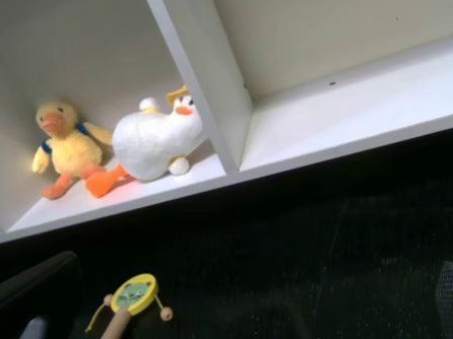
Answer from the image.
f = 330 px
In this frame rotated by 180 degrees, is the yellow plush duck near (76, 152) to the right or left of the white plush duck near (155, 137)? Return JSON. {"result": "right"}
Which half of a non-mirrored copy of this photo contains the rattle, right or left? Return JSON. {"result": "left"}
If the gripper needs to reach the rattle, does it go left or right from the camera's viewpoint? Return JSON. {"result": "left"}
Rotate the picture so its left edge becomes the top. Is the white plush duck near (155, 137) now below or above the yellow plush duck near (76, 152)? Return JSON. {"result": "below"}
